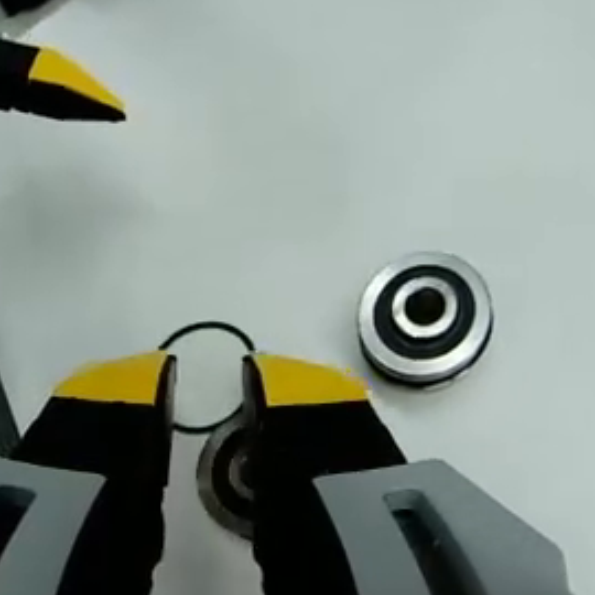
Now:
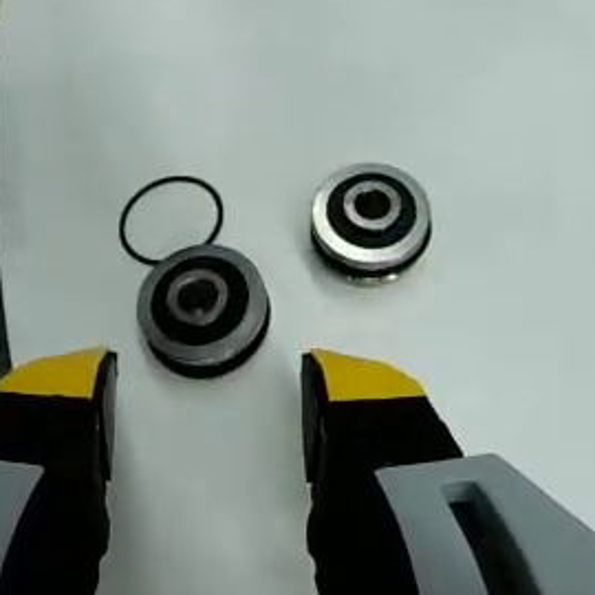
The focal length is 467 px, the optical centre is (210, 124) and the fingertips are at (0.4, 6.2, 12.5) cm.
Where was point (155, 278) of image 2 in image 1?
[211, 455]
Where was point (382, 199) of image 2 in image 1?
[434, 297]
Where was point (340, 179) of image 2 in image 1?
[381, 285]
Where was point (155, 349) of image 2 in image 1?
[218, 517]
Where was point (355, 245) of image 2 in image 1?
[417, 358]
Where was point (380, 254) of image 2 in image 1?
[446, 360]
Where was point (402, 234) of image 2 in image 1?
[465, 330]
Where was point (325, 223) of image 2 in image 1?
[377, 342]
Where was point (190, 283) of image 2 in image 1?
[247, 459]
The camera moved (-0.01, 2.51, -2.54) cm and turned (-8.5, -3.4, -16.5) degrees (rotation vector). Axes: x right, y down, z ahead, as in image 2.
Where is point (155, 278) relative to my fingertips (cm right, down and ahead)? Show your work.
Same point in image 1: (211, 455)
Lens distortion: too large to triangulate
Depth: about 14.9 cm
Right of the camera: about -1.8 cm
Down from the camera: about 5.2 cm
From the fingertips = (right, down, depth) - fingertips = (-1.8, 5.2, 14.9) - (0.4, 6.2, 12.5) = (-2.2, -1.0, 2.4) cm
If I closed now, would that point be between the fingertips? no
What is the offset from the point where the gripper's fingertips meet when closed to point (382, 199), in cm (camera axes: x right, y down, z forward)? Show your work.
Same point in image 1: (434, 297)
Lens distortion: too large to triangulate
Depth: about 15.2 cm
Right of the camera: about 5.9 cm
Down from the camera: about 2.6 cm
From the fingertips = (right, down, depth) - fingertips = (5.9, 2.6, 15.2) - (0.4, 6.2, 12.5) = (5.5, -3.6, 2.7) cm
If I closed now, would that point be between the fingertips? no
